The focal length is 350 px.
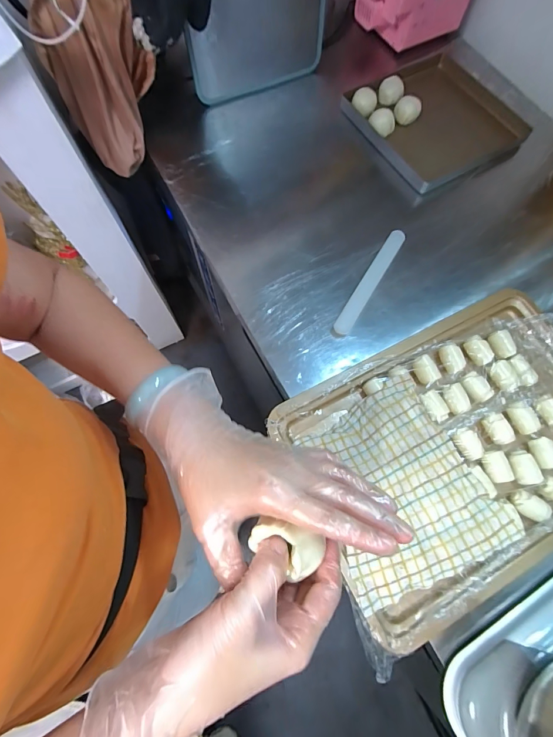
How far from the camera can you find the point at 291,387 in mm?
558

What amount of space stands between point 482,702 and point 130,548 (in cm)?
44.5

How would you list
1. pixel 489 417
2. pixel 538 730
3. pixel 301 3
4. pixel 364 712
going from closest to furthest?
pixel 538 730 → pixel 489 417 → pixel 301 3 → pixel 364 712

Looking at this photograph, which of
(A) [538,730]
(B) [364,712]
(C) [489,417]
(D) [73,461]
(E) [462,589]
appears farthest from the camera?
(B) [364,712]

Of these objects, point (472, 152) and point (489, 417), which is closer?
point (489, 417)

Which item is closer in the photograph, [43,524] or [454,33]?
[43,524]

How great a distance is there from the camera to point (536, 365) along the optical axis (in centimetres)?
54.8

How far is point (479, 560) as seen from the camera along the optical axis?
1.477 ft

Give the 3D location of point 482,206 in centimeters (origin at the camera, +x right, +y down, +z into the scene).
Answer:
(40.2, -31.6, 69.0)

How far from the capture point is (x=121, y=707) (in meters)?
0.18

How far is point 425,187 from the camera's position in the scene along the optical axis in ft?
2.20

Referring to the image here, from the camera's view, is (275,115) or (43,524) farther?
(275,115)

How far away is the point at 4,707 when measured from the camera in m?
0.19

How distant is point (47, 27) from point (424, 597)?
3.341 feet

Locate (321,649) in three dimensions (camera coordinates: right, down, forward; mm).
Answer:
(156, 965, 1215)

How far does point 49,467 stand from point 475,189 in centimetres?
84.3

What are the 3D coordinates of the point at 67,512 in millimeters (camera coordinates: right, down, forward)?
(-121, 83, 204)

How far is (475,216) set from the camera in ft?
2.22

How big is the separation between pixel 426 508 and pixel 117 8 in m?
0.89

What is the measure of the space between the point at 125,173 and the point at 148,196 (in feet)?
0.93

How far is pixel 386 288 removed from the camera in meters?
0.61

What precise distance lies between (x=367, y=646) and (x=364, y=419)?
0.28 meters

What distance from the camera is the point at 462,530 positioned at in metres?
0.46
